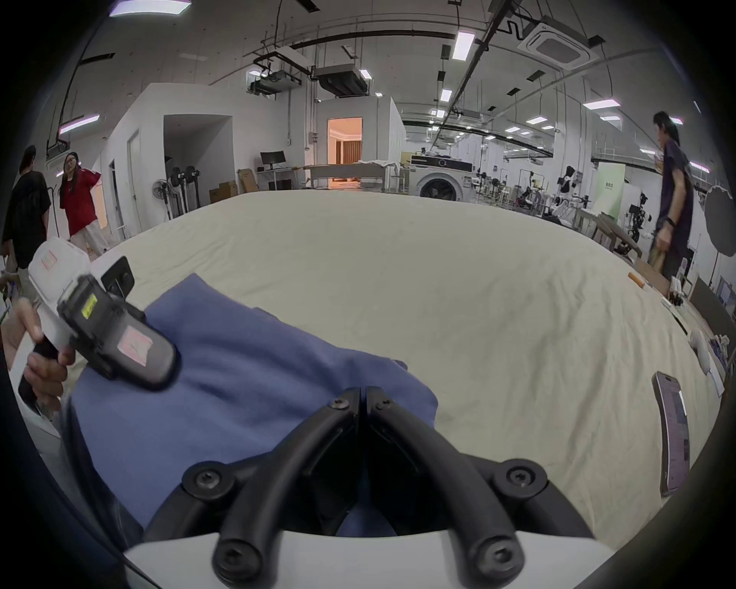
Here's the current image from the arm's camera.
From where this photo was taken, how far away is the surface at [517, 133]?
512.3cm from the camera.
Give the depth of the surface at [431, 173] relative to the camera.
The surface at [431, 173] sits about 175.9cm away.
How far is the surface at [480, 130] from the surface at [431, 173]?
Just about 685.7cm.
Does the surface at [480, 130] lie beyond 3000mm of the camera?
yes
